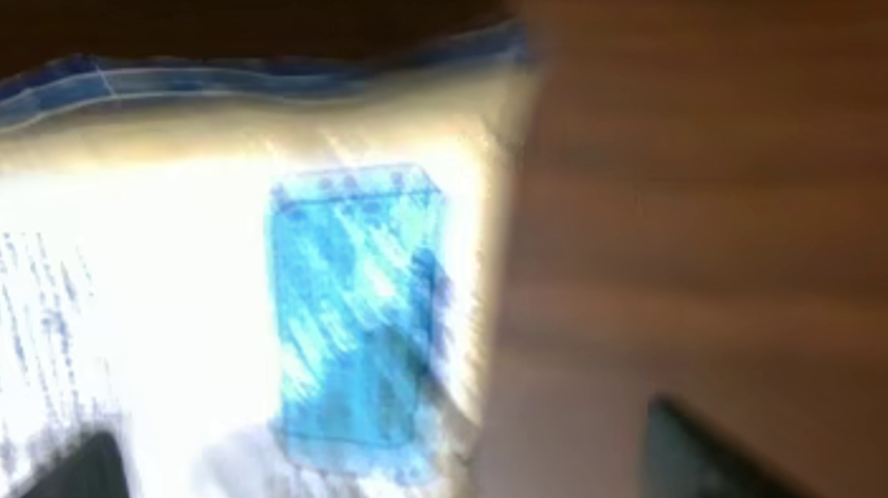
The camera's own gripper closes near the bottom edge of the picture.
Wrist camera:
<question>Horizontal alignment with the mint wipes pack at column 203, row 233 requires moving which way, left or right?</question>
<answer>left</answer>
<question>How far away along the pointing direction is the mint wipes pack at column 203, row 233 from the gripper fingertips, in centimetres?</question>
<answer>6.5</answer>
